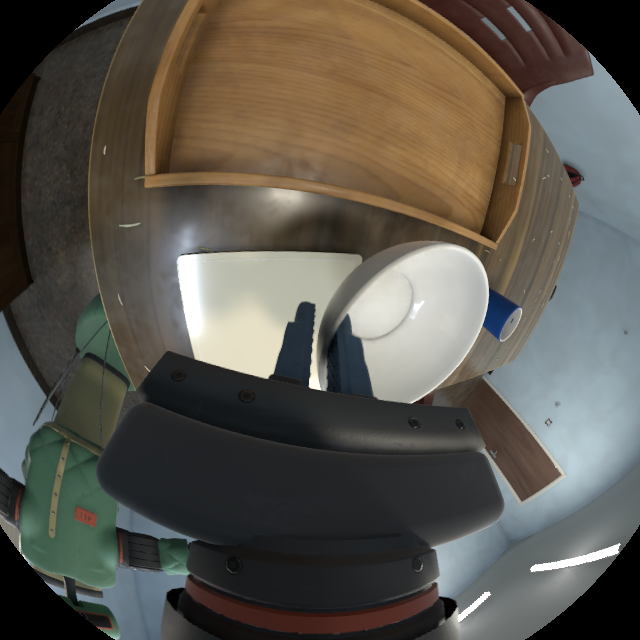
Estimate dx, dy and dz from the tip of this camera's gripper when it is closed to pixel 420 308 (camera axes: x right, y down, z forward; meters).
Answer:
(0.095, -0.010, 0.051)

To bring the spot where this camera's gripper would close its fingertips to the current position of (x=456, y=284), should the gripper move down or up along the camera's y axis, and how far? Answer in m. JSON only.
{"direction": "up", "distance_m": 0.029}

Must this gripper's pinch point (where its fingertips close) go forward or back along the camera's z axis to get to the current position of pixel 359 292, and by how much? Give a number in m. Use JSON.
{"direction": "back", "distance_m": 0.044}

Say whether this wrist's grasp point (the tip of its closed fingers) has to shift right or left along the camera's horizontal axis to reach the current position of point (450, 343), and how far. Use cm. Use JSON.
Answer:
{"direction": "right", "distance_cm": 12.4}

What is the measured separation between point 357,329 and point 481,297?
0.11m

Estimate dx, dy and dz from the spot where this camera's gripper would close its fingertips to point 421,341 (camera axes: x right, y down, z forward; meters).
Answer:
(0.100, 0.022, 0.059)

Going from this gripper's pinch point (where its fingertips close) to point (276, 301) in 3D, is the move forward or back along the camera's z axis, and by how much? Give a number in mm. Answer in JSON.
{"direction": "forward", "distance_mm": 114}

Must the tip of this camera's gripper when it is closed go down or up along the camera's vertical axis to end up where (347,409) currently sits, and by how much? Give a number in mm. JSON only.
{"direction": "down", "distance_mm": 26}

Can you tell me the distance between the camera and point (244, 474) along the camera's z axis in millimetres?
38

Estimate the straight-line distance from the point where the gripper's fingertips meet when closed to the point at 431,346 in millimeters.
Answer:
124

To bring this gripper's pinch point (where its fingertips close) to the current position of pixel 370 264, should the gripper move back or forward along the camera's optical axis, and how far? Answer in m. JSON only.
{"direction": "back", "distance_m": 0.035}

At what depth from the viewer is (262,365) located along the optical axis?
1.031 feet

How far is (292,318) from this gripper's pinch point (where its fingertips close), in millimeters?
139

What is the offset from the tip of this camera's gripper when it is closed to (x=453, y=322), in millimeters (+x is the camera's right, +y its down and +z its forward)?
(124, 3, 37)

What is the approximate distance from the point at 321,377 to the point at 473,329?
14.4 cm

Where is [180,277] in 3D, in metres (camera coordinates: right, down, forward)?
(-0.151, -0.046, 0.214)

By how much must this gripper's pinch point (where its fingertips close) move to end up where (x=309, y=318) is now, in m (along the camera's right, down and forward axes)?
(-0.007, 0.000, -0.024)

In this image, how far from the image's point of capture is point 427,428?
61 mm

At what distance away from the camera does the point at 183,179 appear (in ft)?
0.45

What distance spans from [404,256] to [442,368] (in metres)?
0.14
